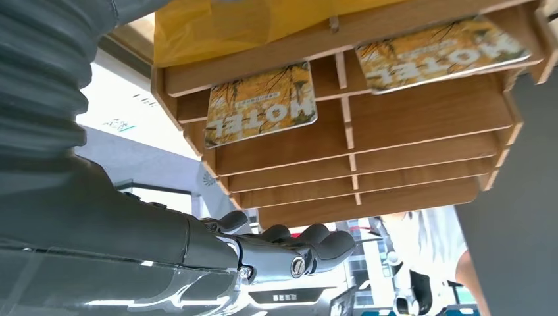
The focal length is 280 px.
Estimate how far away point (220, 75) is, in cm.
15.5
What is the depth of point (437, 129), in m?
0.190
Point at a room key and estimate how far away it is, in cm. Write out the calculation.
Pixel: (260, 106)
Endpoints: (207, 117), (313, 91)
Size in pixels = √((313 − 207)² + (117 − 91)²) = 109 px
True size ≈ 5.5 cm
Distance = focal length × true size ÷ size in pixels = 280 × 5.5 ÷ 109 = 14.1 cm
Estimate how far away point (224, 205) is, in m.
1.524
